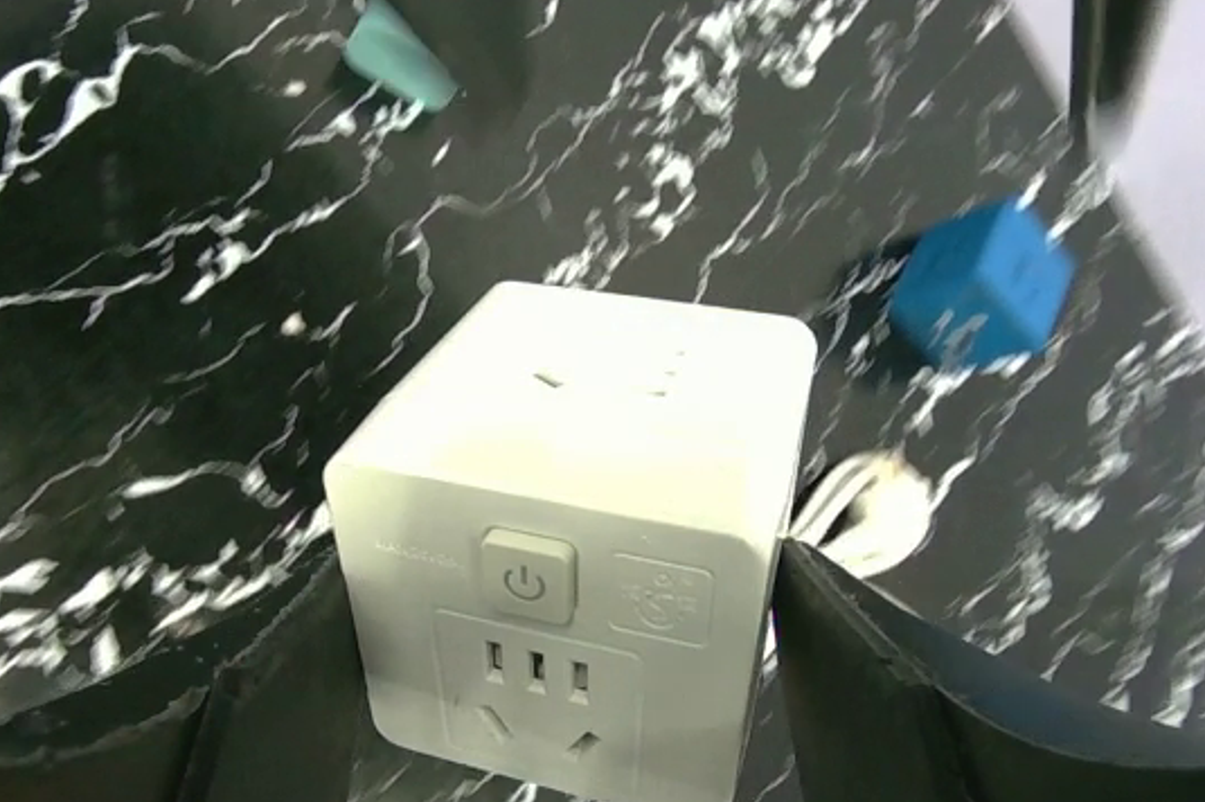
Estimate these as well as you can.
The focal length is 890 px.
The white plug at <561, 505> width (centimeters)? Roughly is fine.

6 centimeters.

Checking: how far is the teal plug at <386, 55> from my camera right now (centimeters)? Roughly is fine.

33 centimeters.

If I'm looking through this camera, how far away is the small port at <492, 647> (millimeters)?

122 millimeters.

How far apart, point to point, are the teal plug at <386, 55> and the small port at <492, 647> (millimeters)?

277 millimeters.

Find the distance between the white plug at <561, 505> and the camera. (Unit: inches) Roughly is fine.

4 inches.

